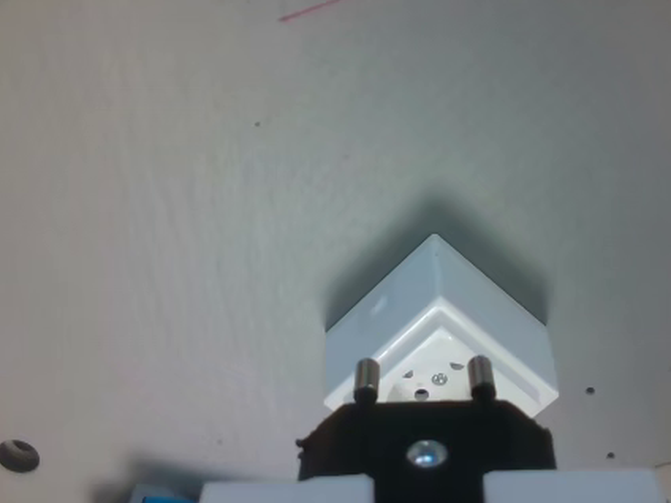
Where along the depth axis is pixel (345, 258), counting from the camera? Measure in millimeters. 371
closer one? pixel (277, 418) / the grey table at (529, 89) grey table at (529, 89)
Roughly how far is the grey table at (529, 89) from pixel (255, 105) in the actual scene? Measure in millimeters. 92
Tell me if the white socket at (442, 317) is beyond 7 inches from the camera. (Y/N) Y.
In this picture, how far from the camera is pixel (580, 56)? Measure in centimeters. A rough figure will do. 33
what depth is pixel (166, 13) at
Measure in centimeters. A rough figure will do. 33
